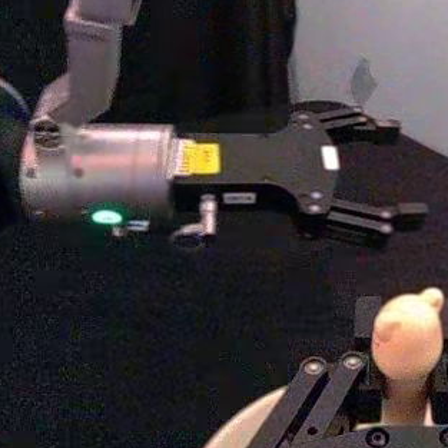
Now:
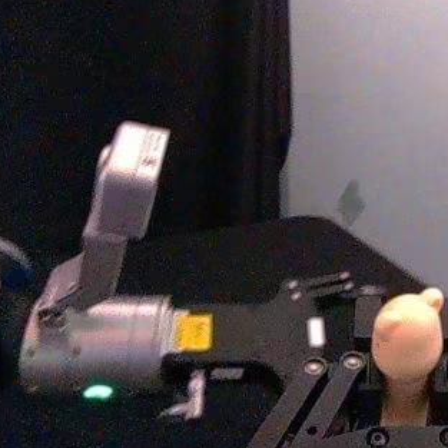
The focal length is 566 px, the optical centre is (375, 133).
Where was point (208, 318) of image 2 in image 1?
[215, 146]
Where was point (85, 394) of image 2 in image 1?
[94, 218]
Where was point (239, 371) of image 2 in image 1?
[252, 195]
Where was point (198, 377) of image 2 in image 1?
[209, 201]
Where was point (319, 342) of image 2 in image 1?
[334, 167]
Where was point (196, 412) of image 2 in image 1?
[209, 230]
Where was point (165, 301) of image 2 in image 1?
[168, 129]
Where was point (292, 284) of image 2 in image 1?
[303, 116]
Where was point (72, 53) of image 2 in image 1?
out of view
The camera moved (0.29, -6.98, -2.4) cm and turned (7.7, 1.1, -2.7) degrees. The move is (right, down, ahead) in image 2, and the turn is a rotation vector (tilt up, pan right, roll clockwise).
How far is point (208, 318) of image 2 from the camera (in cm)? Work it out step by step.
Match in image 1: (215, 146)
Lens distortion: small
Corrected for the turn = (215, 146) rotated by (-7.7, -1.1, 2.7) degrees = (199, 215)
Shift in y = 215 - 318 = -103 px
Pixels from centre = 215 - 133 = 82 px
Depth = (focal length · move down - pixels from centre · move ahead) / shift = (566 · (-6.98) - 82 · (-2.4)) / (-103) = (-3950.68 - (-196.8)) / (-103) = -3753.88 / (-103) = 36.4 cm
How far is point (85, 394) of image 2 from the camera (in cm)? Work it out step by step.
Match in image 1: (94, 218)
Lens distortion: small
Corrected for the turn = (94, 218) rotated by (-7.7, -1.1, 2.7) degrees = (66, 285)
Shift in y = 285 - 394 = -109 px
Pixels from centre = 285 - 133 = 152 px
Depth = (focal length · move down - pixels from centre · move ahead) / shift = (566 · (-6.98) - 152 · (-2.4)) / (-109) = (-3950.68 - (-364.8)) / (-109) = -3585.88 / (-109) = 32.9 cm
